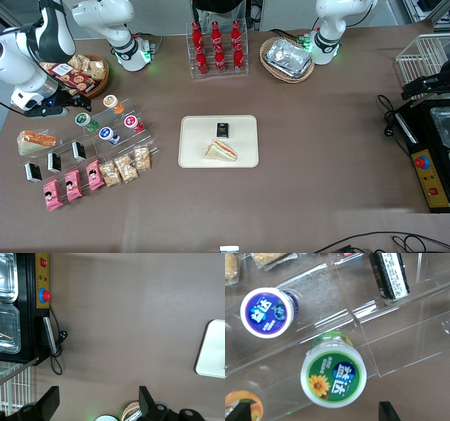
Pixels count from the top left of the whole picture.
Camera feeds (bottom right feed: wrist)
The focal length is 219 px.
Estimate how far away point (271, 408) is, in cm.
27.3
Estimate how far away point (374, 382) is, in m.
0.426
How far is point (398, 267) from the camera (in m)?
0.255
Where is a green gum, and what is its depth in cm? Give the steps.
Pixel: (334, 377)
Edge pixels: (307, 397), (355, 349)
Apparent size = √((355 − 307)² + (397 − 349)²) = 68 px
Real size ≈ 5.7 cm
Distance = focal length × real size / apparent size = 219 × 5.7 / 68 = 18.4 cm
